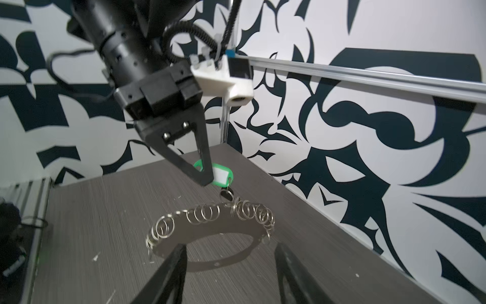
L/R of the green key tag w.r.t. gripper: left
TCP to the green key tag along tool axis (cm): 10.8
